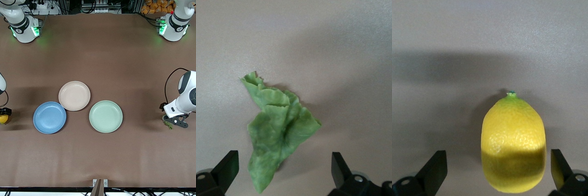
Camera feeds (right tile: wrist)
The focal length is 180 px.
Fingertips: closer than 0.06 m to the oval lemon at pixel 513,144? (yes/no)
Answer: yes
